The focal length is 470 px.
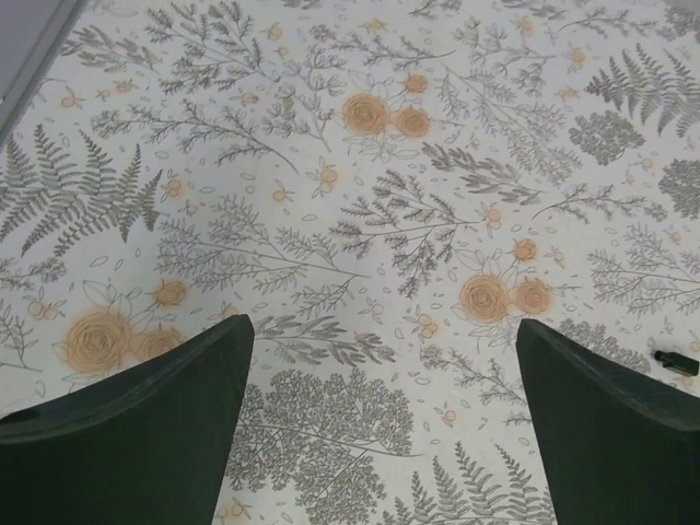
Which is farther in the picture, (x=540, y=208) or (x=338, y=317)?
(x=540, y=208)

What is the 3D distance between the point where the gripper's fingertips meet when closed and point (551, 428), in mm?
57

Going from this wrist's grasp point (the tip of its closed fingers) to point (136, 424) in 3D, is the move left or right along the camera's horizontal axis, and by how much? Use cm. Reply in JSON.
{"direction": "left", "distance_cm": 4.9}

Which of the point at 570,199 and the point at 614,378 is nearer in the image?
the point at 614,378

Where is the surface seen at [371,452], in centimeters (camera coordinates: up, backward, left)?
(-13.3, -32.7, -1.5)

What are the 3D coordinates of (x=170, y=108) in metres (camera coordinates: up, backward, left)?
(0.122, -0.387, 0.141)

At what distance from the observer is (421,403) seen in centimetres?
33.8

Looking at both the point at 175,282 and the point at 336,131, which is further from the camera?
the point at 336,131

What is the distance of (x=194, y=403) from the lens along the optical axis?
107 millimetres

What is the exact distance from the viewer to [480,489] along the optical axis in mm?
324

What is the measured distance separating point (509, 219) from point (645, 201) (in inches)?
5.26

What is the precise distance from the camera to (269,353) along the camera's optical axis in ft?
1.12

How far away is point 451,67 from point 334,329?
0.843 feet

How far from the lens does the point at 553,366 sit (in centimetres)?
11.1

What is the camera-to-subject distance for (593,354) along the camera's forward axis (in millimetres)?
104

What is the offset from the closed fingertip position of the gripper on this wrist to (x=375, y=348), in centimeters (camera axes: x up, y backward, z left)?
(-4.3, -19.8, -0.8)

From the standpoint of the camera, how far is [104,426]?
0.07 m

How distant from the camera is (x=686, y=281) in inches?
14.87

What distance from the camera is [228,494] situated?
12.41 inches

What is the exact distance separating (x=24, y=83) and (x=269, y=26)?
19.5 centimetres

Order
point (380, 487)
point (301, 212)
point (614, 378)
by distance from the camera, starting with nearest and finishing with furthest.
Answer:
point (614, 378) → point (380, 487) → point (301, 212)

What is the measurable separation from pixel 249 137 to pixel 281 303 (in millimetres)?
138

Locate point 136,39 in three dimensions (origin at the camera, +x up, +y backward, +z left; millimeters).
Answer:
(182, -401, 174)

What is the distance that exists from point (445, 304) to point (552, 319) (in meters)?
0.09

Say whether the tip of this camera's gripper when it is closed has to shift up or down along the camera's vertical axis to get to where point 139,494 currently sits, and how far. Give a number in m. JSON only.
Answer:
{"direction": "down", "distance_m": 0.020}

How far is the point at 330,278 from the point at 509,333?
144 mm

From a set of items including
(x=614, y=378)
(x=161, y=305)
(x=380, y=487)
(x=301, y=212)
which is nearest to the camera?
(x=614, y=378)
